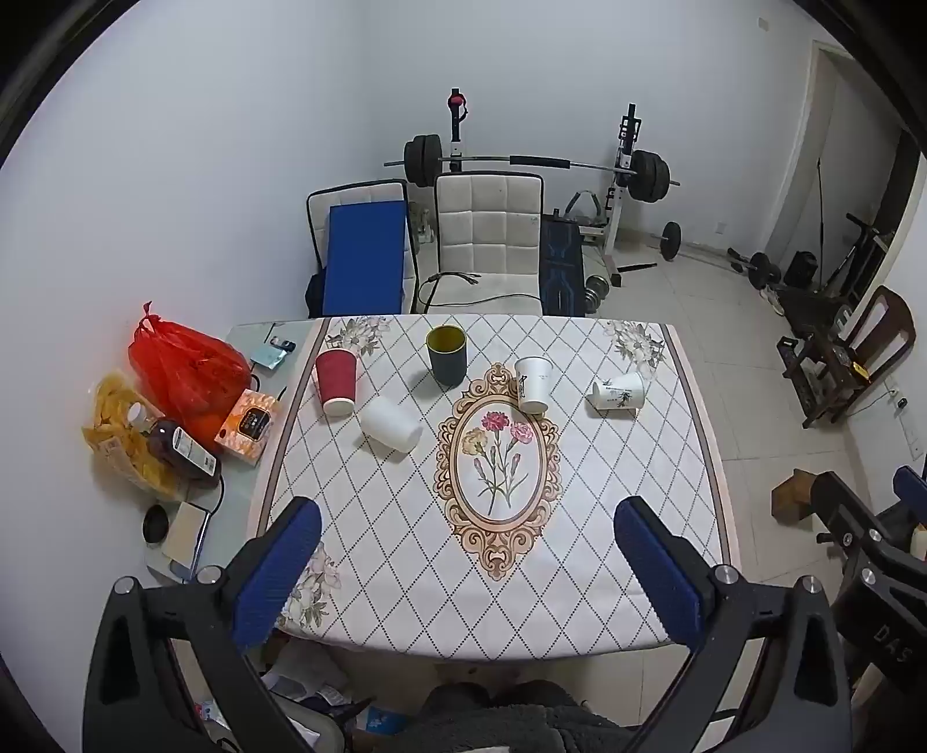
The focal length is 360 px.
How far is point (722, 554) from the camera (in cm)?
45.7
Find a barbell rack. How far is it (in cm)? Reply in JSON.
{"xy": [540, 162], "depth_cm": 163.0}
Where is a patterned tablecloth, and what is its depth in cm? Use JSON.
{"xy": [406, 522], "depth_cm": 53.8}
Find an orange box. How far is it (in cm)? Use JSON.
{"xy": [249, 426], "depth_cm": 58.8}
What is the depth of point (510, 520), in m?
0.534
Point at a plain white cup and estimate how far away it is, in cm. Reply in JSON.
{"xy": [391, 424], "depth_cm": 57.3}
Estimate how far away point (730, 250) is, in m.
2.165
